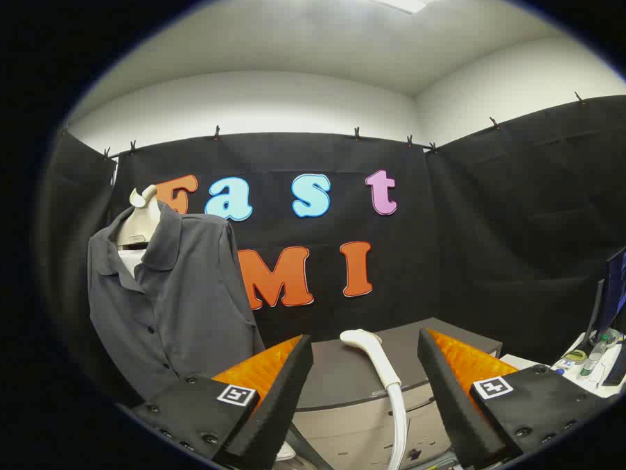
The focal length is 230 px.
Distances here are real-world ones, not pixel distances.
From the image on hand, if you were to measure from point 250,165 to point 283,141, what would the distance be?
0.26 metres

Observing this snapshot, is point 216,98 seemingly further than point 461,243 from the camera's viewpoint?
Yes

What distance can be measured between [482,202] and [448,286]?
658mm

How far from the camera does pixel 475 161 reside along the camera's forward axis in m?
1.09

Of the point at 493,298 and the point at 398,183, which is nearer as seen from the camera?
the point at 493,298

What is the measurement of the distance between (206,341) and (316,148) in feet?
4.07

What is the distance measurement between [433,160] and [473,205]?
1.763 ft

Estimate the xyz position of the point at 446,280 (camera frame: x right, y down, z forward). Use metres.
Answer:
(0.847, 0.335, 1.254)

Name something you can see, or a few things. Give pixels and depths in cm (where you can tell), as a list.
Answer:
- pale mannequin torso (138, 225)
- dark grey button-up shirt (172, 298): 38.8 cm
- desk (599, 373)
- grey cabinet (342, 388): 35.2 cm
- monitor (613, 294)

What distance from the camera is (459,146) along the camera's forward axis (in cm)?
120.7

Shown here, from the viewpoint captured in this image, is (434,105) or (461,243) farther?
(434,105)

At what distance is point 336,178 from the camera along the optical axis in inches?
49.86

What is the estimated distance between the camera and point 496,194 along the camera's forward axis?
0.95m

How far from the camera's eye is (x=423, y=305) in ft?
4.08

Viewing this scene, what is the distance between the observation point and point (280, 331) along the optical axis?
1.05 meters

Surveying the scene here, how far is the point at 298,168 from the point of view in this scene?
1227 millimetres

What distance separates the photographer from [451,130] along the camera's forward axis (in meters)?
1.40

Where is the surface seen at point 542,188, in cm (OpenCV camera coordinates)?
(112.1, -30.2, 67.3)
